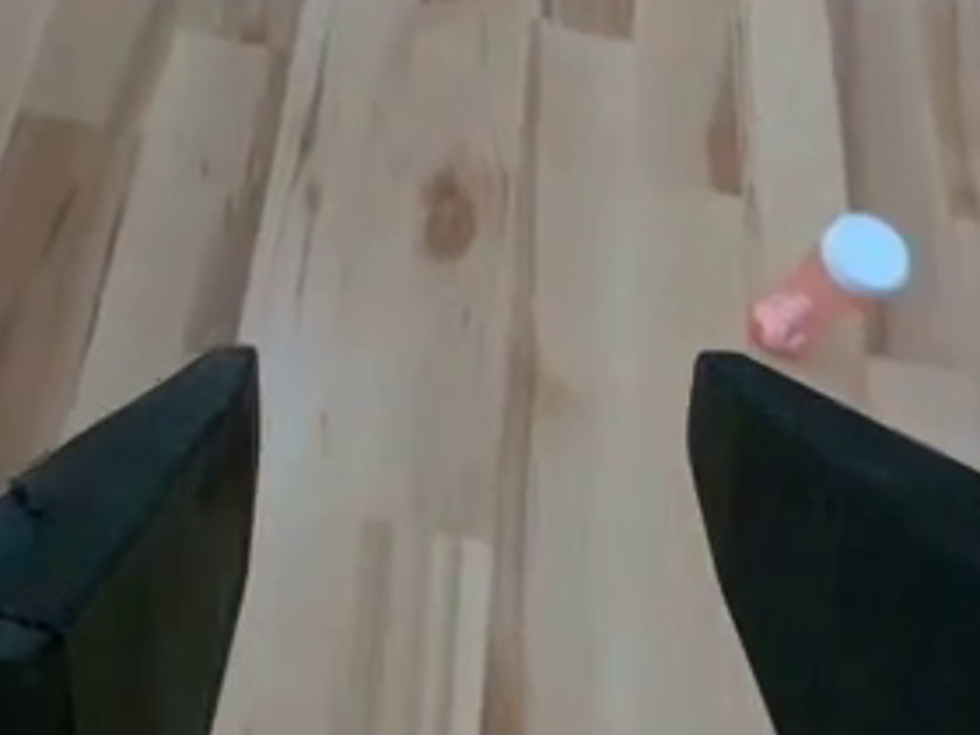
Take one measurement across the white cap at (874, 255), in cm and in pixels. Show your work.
Physical span: about 2.8 cm
Endpoints: (820, 255), (908, 255)
Apparent span = 908 - 820 = 88 px
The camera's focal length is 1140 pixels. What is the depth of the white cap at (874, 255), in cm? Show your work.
Distance from the camera = focal length * physical span / apparent span = 1140 * 2.8 / 88 = 36.3 cm
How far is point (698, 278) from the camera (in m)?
0.41
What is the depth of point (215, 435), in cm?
8.4
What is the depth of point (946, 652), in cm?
6.8
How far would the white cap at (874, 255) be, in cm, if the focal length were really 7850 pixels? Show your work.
Distance from the camera = focal length * physical span / apparent span = 7850 * 2.8 / 88 = 249.8 cm
